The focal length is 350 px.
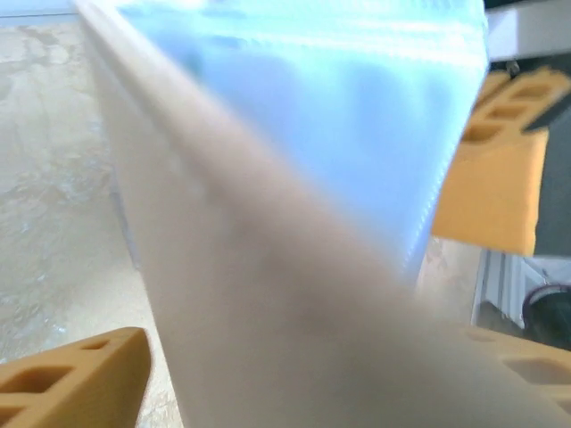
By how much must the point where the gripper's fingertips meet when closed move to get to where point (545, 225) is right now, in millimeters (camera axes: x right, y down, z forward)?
(73, -30, 2)

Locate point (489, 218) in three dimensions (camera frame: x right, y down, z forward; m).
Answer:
(0.057, 0.002, 0.095)

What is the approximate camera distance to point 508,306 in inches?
21.06

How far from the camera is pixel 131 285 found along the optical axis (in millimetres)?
307

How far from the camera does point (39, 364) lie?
7.1 centimetres

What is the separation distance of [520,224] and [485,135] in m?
0.03

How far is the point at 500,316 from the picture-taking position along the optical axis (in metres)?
0.51

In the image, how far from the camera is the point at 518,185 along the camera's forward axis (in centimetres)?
8.9

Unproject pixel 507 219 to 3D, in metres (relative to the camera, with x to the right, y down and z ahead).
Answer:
(0.061, 0.002, 0.094)

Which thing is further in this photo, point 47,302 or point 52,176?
point 52,176

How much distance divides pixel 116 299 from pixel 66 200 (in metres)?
0.11

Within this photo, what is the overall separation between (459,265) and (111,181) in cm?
51.1

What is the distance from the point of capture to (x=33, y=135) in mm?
356

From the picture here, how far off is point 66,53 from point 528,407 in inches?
22.30

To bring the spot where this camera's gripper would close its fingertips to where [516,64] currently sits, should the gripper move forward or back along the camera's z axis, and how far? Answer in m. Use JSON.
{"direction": "forward", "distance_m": 0.036}

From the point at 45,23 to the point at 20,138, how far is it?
0.23 meters

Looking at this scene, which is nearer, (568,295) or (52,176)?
(52,176)

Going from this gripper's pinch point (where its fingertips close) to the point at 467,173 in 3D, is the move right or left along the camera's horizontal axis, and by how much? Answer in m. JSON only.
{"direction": "right", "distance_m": 0.049}

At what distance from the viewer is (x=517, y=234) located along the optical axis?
94 millimetres

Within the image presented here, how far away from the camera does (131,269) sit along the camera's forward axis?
31.6cm

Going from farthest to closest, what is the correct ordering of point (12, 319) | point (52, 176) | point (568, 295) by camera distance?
point (568, 295), point (52, 176), point (12, 319)

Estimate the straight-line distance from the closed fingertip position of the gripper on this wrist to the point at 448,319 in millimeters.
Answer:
440

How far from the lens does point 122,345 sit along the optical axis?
7.8 cm

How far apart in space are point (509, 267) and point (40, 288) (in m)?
0.68

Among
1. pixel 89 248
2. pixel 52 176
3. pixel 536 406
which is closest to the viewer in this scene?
pixel 536 406

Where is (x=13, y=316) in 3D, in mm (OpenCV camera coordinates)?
(-198, 78, 254)

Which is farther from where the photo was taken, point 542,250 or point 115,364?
point 542,250
